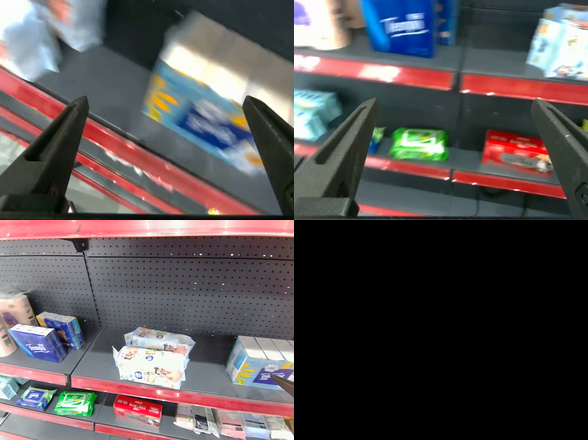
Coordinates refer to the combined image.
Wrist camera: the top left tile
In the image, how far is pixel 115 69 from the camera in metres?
0.358

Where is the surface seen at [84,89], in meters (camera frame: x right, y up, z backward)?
(-0.102, 0.033, -0.329)

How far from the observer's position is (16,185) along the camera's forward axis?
6.6cm

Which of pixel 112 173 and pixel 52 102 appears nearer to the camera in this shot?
pixel 52 102

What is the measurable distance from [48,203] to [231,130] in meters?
0.232

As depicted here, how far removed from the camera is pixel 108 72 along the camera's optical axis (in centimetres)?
35.1

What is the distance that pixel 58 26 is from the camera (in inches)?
12.73

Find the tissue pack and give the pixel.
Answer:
[217,116]

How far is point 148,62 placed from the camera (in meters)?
0.378

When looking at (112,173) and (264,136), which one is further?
(112,173)

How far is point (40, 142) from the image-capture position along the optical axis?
84 mm

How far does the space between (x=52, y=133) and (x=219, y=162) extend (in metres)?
0.289

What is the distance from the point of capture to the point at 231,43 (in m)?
0.238

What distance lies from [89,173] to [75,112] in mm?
1036

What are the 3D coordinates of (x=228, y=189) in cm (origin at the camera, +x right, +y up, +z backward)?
(12.6, -12.2, -30.4)

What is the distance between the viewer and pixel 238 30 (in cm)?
41.7

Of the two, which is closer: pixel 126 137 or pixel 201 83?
pixel 201 83

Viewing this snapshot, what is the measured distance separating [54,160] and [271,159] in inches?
3.71
